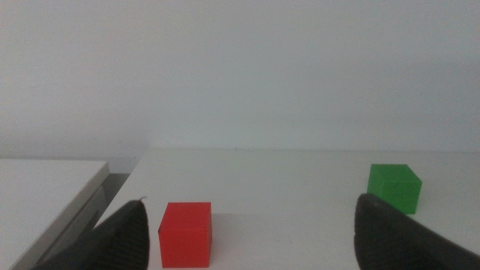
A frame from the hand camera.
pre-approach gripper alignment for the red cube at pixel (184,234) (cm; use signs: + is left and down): (+6, +15)
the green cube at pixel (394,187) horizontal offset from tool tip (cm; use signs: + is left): -20
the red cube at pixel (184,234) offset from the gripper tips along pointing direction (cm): 19
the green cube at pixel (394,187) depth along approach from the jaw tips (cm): 28
